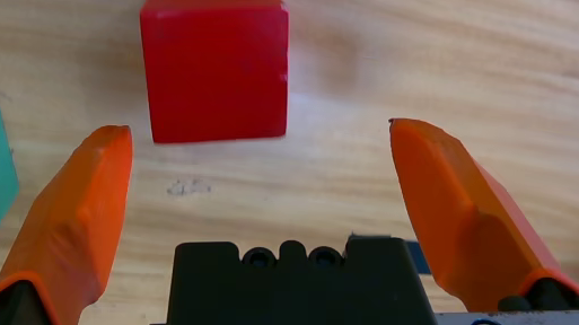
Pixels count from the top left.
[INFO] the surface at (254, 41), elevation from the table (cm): 4.1
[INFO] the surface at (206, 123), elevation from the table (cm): 4.1
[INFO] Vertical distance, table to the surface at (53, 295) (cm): 9.3
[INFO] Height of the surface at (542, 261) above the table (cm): 10.0
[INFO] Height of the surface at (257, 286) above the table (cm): 10.4
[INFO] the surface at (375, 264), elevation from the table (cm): 10.1
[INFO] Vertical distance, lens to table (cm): 15.9
